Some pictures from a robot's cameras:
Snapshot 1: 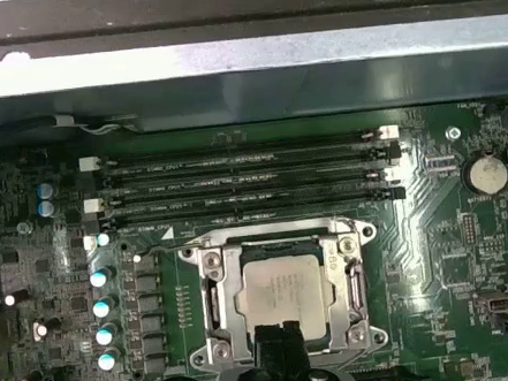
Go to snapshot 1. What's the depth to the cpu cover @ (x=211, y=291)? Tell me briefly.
Close to 235 millimetres.
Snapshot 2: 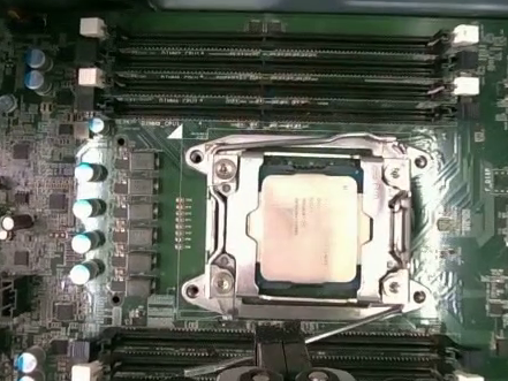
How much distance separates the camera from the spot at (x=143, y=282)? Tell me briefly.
The spot at (x=143, y=282) sits about 185 millimetres away.
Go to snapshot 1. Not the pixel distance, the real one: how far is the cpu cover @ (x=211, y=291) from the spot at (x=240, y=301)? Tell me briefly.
Approximately 16 millimetres.
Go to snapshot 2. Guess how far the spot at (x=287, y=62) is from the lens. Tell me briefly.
It's roughly 189 millimetres from the lens.
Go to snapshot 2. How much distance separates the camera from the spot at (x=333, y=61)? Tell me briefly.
Approximately 189 millimetres.
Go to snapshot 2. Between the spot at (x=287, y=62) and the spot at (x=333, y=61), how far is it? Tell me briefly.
The distance is about 19 millimetres.
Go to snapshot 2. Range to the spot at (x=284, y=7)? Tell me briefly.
About 189 millimetres.
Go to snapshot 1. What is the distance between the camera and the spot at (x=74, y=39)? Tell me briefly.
Somewhere near 87 millimetres.
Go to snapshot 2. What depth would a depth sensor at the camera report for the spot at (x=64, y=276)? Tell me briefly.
Roughly 192 millimetres from the viewpoint.
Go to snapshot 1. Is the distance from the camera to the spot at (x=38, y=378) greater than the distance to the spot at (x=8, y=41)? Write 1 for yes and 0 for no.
1
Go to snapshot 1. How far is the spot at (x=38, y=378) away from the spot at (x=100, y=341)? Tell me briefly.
That's roughly 38 millimetres.
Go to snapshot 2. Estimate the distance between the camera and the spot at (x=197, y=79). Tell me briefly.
I'd say 189 millimetres.
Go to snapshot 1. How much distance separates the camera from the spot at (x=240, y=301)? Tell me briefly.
232 millimetres or so.
